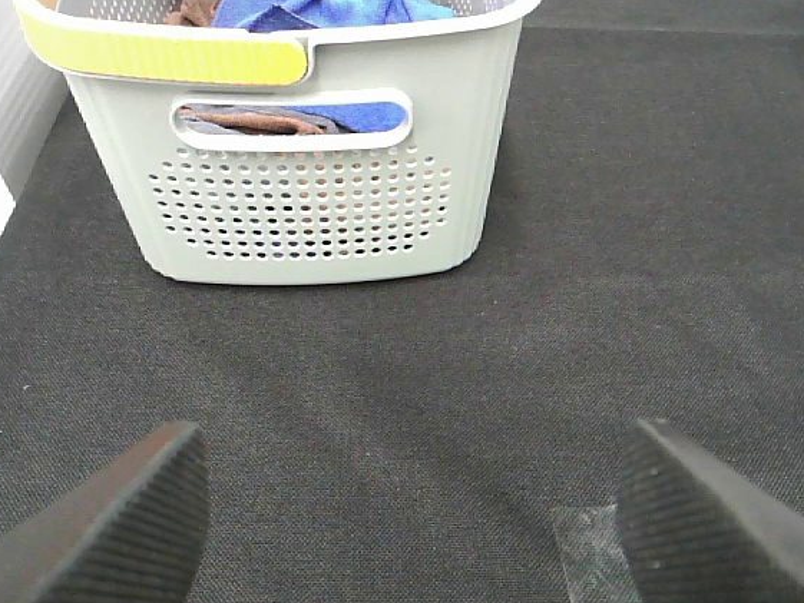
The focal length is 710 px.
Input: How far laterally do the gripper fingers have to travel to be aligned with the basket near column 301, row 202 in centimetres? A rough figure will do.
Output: Left 6 cm
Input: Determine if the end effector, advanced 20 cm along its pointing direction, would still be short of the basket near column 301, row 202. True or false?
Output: True
